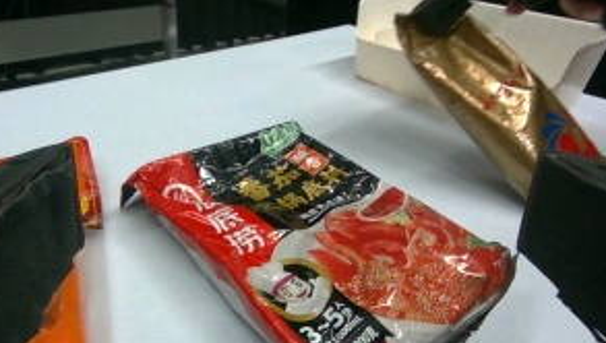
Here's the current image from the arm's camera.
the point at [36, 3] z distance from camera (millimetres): 1727
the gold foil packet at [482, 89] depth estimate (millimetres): 337
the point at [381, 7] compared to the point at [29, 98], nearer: point at [29, 98]
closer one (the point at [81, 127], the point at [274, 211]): point at [274, 211]
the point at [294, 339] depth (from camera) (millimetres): 188
